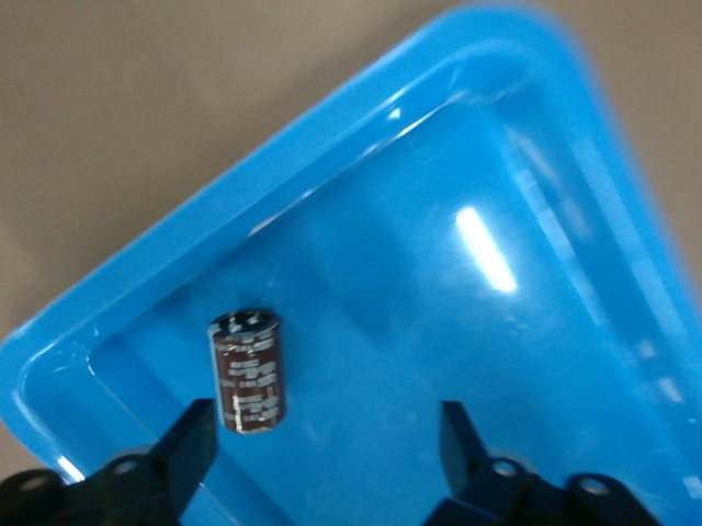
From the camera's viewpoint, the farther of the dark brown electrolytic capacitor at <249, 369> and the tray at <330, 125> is the dark brown electrolytic capacitor.
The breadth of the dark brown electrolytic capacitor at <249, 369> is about 2.7 centimetres.
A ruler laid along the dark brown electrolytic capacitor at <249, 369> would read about 5.2 centimetres.
